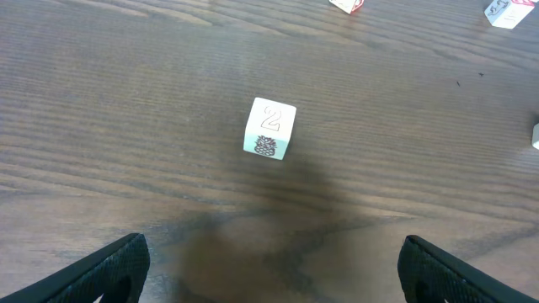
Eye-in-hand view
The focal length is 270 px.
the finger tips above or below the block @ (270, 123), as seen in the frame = below
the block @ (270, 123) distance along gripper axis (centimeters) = 10.1
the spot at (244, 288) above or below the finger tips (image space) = below
